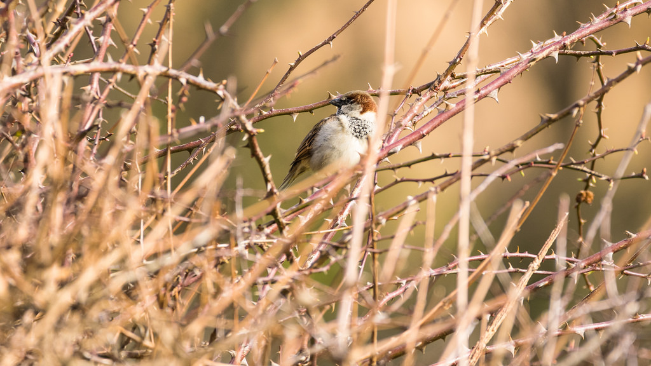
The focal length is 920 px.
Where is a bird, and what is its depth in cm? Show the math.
Location: (335, 137)
Endpoints: (282, 189), (374, 101)
Apparent size = sqrt((374 - 282)^2 + (189 - 101)^2) = 127 px
Physical size: about 11.2 cm
Depth = focal length * physical size / apparent size = 920 * 11.2 / 127 = 81.1 cm
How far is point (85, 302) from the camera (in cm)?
42.8
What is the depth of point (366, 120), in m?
0.804
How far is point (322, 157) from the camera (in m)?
0.816
